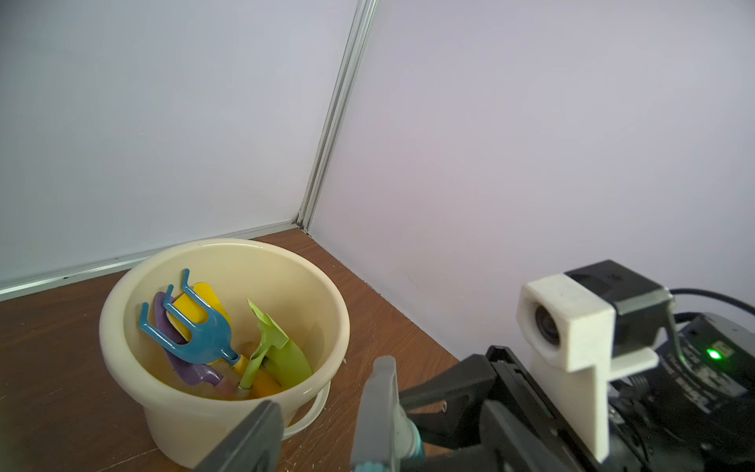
Determine if the end effector, advanced 70 millimetres along its pointing direction, would still be short of the purple trowel at x=192, y=372.
Answer:
Yes.
From the tips of the fingers, how far forward along the approach axis is the blue fork at x=208, y=346? Roughly is fine. Don't use digits.
Answer:
One hundred sixty millimetres.
Compute the lateral displacement of the blue fork at x=208, y=346 from the center of the fingertips. Roughly is fine. Don't use digits.
Answer:
Left by one hundred ninety millimetres.
How far ahead, along the approach direction, is the bucket at x=253, y=269 from the gripper fingers? Roughly is fine. Don't use digits.
Answer:
Two hundred forty-six millimetres.
Lateral shift needed to align the end effector with the bucket at x=253, y=269? Roughly is fine. Don't use digits.
Answer:
Left by one hundred sixty-seven millimetres.
You're trying to reach the purple trowel at x=192, y=372. Move left or right?
Answer:
Left.
